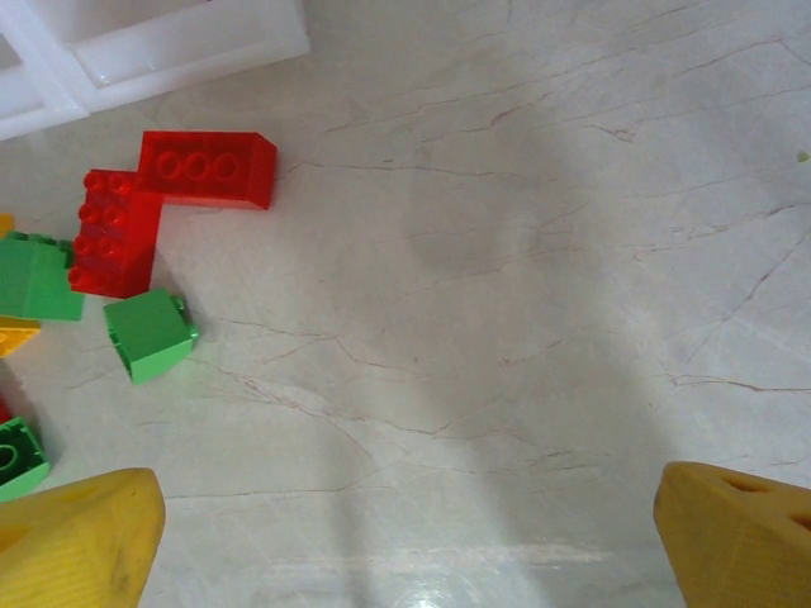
(1) does the gripper need to shift left to line up with the red lego located at (x=195, y=167)
Solution: Yes.
(2) From the hand camera, give the red lego located at (x=195, y=167)'s vertical offset from the gripper centerline. Measure in centimetres. No need to be exact. Write numbers in words.
Solution: Up: three centimetres.
(3) In gripper-forward terms, how far away is the green lego located at (x=34, y=262) from the tips? Measure in centimetres. No need to be exact. Write numbers in words.
Solution: Sixteen centimetres.
(4) Moving forward 9 centimetres along where it's aimed, does the hand stay short of the green block located at (x=153, y=336)?
Solution: Yes.
